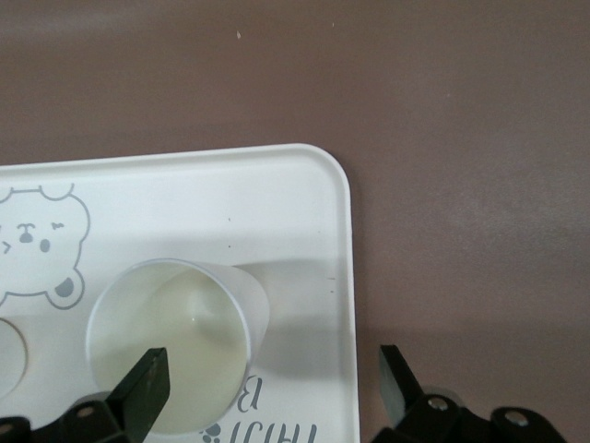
Were the cup @ (204, 311) exchanged with an item placed at the very middle of the picture, in which direction, right or left, would the item be carried?
Answer:
left
For someone behind the camera facing the same way, is the cup @ (204, 311) on their left-hand side?
Answer:
yes
